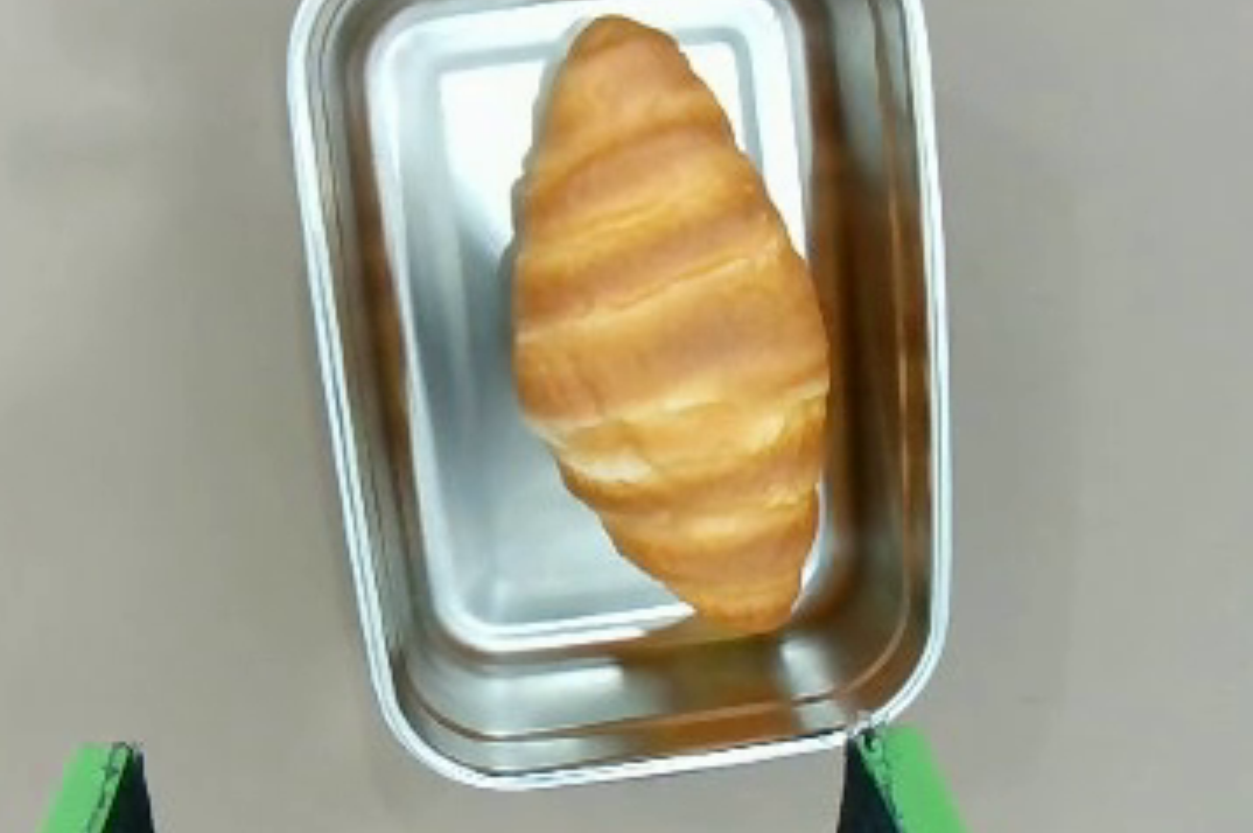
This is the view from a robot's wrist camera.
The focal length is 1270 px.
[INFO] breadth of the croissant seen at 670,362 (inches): 2.6
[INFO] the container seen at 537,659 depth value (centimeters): 32.5
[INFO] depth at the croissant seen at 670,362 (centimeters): 25.8
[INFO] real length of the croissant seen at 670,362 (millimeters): 125
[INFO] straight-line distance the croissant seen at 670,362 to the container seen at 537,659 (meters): 0.102
